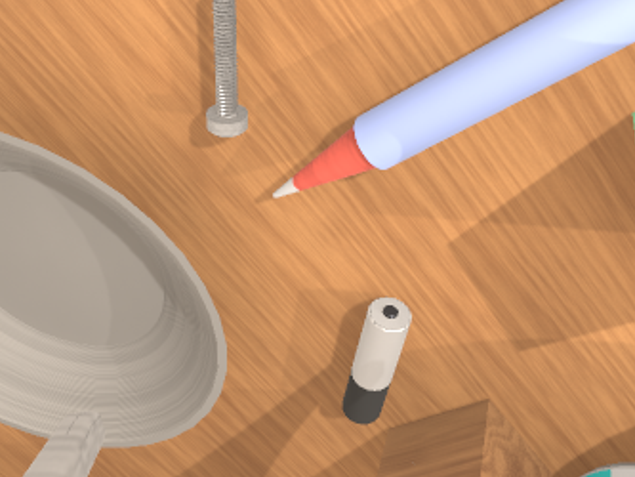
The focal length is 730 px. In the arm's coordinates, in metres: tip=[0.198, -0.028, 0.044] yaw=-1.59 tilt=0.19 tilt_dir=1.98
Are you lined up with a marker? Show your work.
Marker: at (557, 42)
Where the gripper would land: (535, 87)
Error right in the picture ≈ 0.005 m
Error up in the picture ≈ 0.012 m
Picture right, in the arm's axes = (cos(yaw), sin(yaw)) = (cos(-1.59), sin(-1.59)) = (-0.019, -1.000)
Picture up, in the arm's axes = (-sin(yaw), cos(yaw)) = (1.000, -0.019)
Move = error right × picture right + error up × picture up = 0.005 × (-0.019, -1.000) + 0.012 × (1.000, -0.019) = (0.012, -0.005) m
New position = tip + move = (0.198, -0.028) + (0.012, -0.005) = (0.210, -0.033) m
Length of the move = √(0.012² + (-0.005)²) = 0.013 m
Lined up (within 0.02 m)? 0.013 < 0.02, so yes
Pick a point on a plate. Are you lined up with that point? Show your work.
Plate: at (16, 281)
Where the gripper would land: (535, 87)
Error right in the picture ≈ -0.179 m
Error up in the picture ≈ -0.099 m
Picture right, in the arm's axes = (cos(yaw), sin(yaw)) = (cos(-1.59), sin(-1.59)) = (-0.019, -1.000)
Picture up, in the arm's axes = (-sin(yaw), cos(yaw)) = (1.000, -0.019)
Move = error right × picture right + error up × picture up = -0.179 × (-0.019, -1.000) + (-0.099) × (1.000, -0.019) = (-0.096, 0.181) m
New position = tip + move = (0.198, -0.028) + (-0.096, 0.181) = (0.102, 0.153) m
Length of the move = √((-0.096)² + 0.181²) = 0.205 m
Lined up (within 0.02 m)? 0.205 ≥ 0.02, so no
